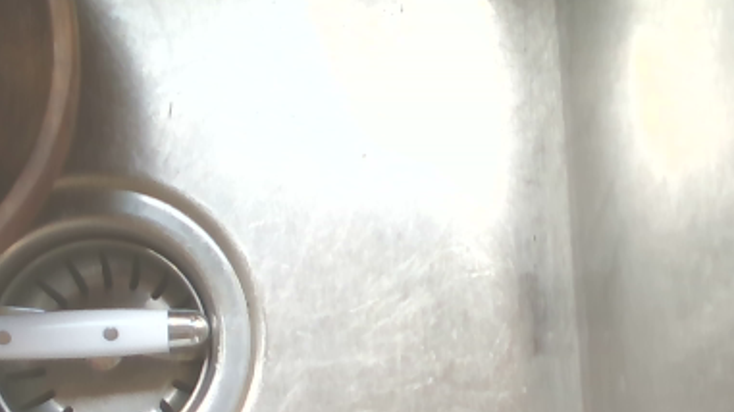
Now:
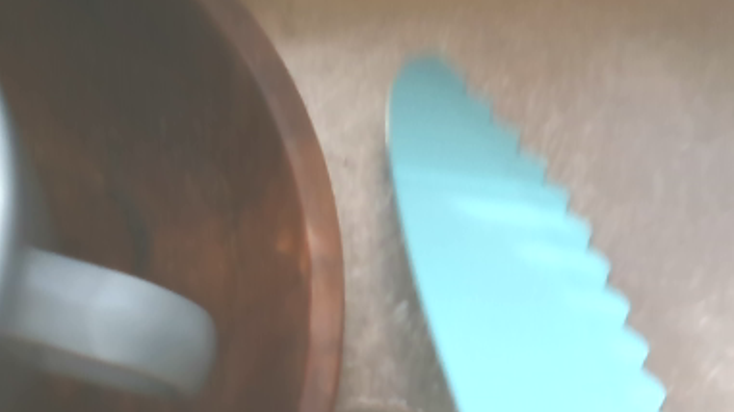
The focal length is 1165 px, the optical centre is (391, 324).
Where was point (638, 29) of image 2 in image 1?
out of view
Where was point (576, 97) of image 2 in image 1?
out of view
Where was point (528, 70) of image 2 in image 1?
out of view
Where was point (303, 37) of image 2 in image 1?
out of view
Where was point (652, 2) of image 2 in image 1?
out of view
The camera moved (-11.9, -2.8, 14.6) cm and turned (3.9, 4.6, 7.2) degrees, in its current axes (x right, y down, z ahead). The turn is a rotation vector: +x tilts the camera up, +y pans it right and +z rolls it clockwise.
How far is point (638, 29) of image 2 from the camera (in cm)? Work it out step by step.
Match in image 1: out of view, so can't triangulate
Depth by eye ~ 24.8 cm
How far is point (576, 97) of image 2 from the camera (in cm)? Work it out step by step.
Match in image 1: out of view, so can't triangulate
Depth by eye ~ 24.5 cm
